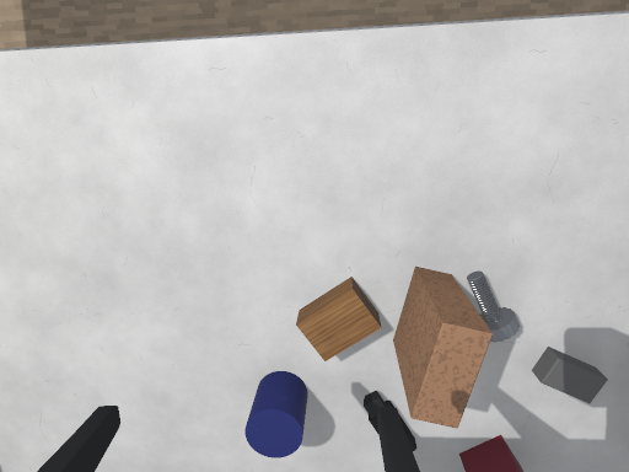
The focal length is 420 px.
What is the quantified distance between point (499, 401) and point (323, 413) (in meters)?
0.14

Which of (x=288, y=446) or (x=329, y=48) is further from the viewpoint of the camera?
(x=288, y=446)

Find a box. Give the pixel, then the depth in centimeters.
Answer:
(439, 347), 22.9 centimeters

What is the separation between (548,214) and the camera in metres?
0.29

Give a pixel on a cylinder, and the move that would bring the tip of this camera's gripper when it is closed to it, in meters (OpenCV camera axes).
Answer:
[278, 414], offset (-0.003, 0.066, 0.156)

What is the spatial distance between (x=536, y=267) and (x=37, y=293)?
384 millimetres

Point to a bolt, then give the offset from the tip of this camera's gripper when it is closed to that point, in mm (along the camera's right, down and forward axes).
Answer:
(492, 314), offset (147, -6, 155)

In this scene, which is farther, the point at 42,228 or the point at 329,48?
the point at 42,228

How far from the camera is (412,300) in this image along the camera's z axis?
29.8 cm

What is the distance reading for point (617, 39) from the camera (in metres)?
0.26

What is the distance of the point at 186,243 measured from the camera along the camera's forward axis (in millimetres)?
318

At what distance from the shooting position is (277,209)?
0.31 meters

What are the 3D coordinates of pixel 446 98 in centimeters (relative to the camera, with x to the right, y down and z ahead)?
(8.7, -9.0, 27.9)

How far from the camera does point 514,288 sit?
311mm

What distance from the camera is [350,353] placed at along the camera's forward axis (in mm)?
334

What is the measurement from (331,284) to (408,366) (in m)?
0.08

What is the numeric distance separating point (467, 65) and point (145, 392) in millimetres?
352

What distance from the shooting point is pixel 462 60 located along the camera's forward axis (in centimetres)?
27.2

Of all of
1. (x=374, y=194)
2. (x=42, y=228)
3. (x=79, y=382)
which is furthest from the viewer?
(x=79, y=382)

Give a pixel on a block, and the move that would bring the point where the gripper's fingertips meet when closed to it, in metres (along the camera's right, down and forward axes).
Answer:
(338, 318), offset (0.039, -0.001, 0.158)

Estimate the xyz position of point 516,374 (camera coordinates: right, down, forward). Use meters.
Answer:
(0.158, 0.108, 0.331)
